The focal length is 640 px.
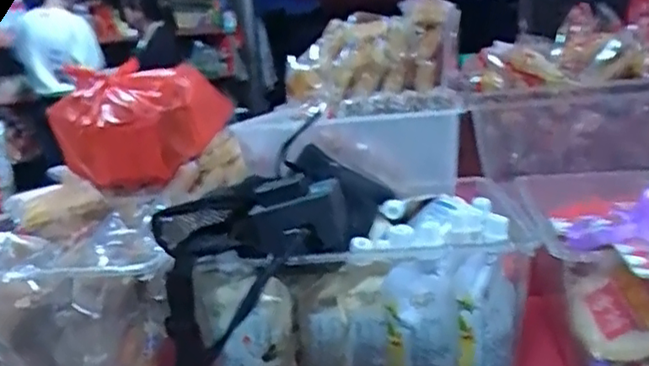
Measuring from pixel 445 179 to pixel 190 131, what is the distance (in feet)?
1.164

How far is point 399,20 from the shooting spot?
108.5cm

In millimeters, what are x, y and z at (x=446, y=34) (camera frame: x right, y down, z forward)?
(216, -263, 1124)

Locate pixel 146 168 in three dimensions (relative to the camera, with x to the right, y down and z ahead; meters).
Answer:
(-0.235, -0.019, 0.838)

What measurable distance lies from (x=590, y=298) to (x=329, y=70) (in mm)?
695

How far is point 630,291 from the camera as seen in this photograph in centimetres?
49.4

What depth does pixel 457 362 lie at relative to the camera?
513 millimetres

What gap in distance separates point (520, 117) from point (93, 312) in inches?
27.32

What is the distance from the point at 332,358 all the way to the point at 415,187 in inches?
13.09

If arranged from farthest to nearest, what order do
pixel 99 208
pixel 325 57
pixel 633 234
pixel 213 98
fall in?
pixel 325 57 → pixel 213 98 → pixel 99 208 → pixel 633 234

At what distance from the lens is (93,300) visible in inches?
21.08

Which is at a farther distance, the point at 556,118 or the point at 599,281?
the point at 556,118

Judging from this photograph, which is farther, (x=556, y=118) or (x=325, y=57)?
(x=325, y=57)

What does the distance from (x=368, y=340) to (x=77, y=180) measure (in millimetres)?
509

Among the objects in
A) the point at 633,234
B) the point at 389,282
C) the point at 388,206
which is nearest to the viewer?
the point at 633,234

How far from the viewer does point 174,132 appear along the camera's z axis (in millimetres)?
878

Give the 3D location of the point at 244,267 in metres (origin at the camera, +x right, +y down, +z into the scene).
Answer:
(-0.064, 0.068, 0.507)

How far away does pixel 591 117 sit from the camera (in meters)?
1.034

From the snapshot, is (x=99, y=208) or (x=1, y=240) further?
(x=99, y=208)

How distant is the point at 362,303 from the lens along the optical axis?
1.668ft

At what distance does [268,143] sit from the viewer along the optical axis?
2.701 feet

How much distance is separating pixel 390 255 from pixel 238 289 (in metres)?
0.127

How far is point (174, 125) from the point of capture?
0.886 meters
